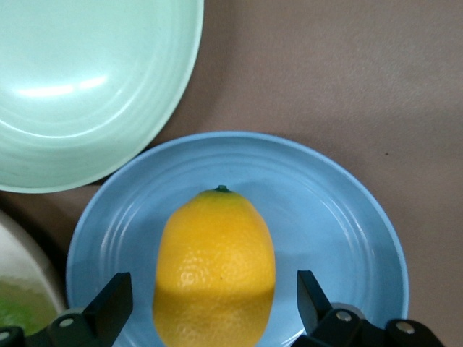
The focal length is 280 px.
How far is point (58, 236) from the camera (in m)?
0.19
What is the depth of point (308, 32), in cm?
15.3
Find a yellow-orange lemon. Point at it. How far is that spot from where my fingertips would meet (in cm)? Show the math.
Where the fingertips would meet: pixel (214, 276), depth ~ 16.4 cm
Yellow-orange lemon: pixel (215, 261), depth ~ 12.5 cm
Ahead = object depth - fingertip depth = 12.5 - 16.4 = -3.9 cm
Right of the fingertips ~ 0.3 cm
Down from the fingertips ~ -2.1 cm
Straight-line distance = sqrt(ahead**2 + right**2 + down**2) = sqrt((-3.9)**2 + 0.3**2 + (-2.1)**2) = 4.4 cm
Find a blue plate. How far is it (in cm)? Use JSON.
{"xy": [340, 217], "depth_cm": 16.5}
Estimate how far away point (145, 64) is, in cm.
15.5
